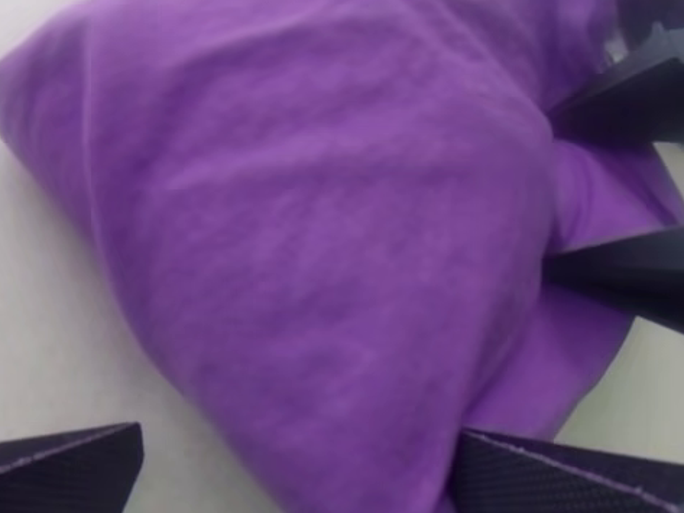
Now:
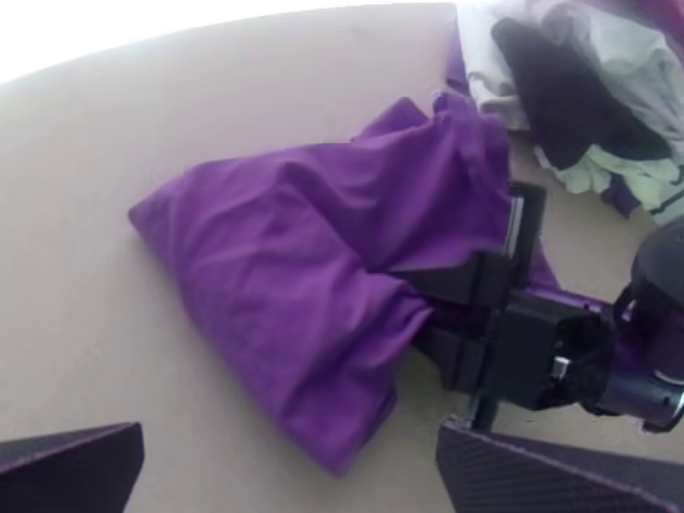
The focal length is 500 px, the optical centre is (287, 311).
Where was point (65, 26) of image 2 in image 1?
out of view
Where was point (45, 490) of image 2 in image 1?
on the gripper
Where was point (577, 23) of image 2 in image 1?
out of view
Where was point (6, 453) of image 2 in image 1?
on the gripper
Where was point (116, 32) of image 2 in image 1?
out of view
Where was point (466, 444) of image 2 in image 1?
on the gripper
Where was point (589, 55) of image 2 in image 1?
out of view
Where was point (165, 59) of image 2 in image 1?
out of view
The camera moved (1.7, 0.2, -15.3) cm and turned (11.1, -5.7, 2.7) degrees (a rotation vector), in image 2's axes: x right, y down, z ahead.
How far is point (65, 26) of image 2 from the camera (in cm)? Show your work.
In image 1: out of view, so can't triangulate
Depth by eye ≈ 33.6 cm
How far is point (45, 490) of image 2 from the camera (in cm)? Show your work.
In image 1: it moves with the camera, so can't triangulate
Depth by eye ≈ 6.8 cm
